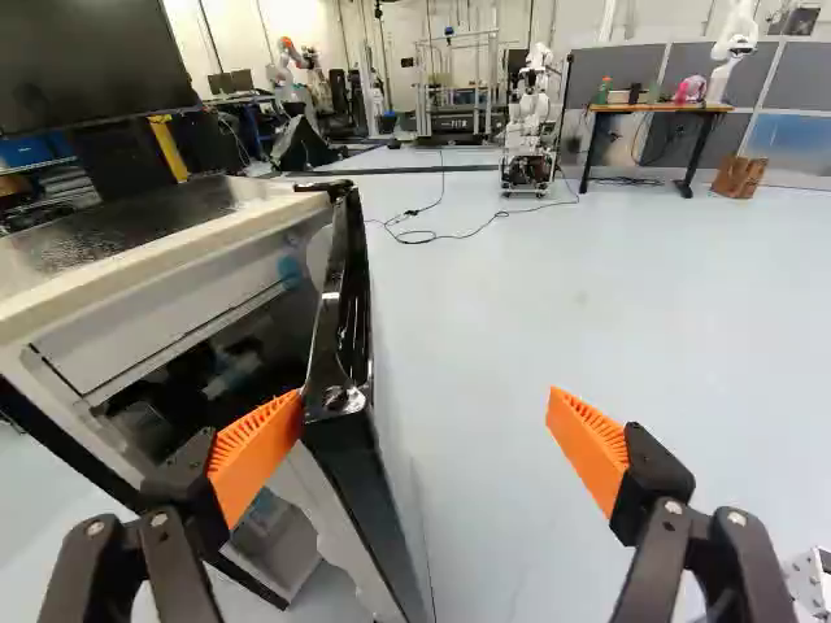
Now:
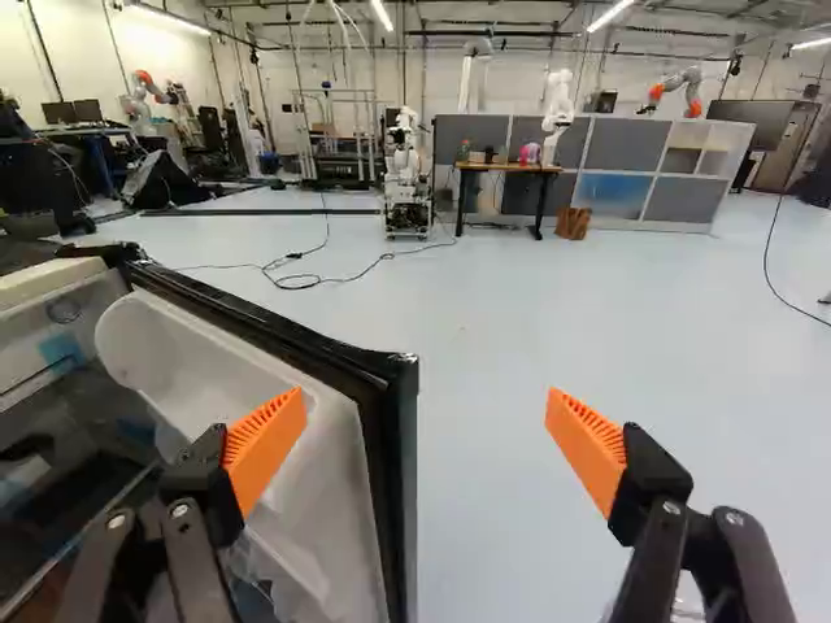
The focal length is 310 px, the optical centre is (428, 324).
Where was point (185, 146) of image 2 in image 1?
[316, 110]
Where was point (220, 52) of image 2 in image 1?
[347, 11]
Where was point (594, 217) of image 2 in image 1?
[769, 170]
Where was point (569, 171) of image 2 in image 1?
[742, 111]
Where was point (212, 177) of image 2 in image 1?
[339, 139]
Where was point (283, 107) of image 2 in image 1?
[403, 61]
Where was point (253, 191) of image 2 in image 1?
[374, 151]
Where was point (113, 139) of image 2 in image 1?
[262, 106]
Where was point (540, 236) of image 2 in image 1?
[690, 194]
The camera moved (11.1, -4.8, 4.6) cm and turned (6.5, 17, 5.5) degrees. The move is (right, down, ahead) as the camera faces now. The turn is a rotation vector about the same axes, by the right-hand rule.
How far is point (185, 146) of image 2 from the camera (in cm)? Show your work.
Same point in image 1: (316, 110)
Lens distortion: small
Without the rotation = (316, 110) rotated by (-6.5, -17, -5.5) degrees = (187, 144)
Shift in x = 187 - 185 = 2 px, too small to triangulate
Depth ≈ 630.7 cm
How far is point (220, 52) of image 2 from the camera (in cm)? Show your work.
Same point in image 1: (347, 11)
Lens distortion: too large to triangulate
Depth ≈ 685.6 cm
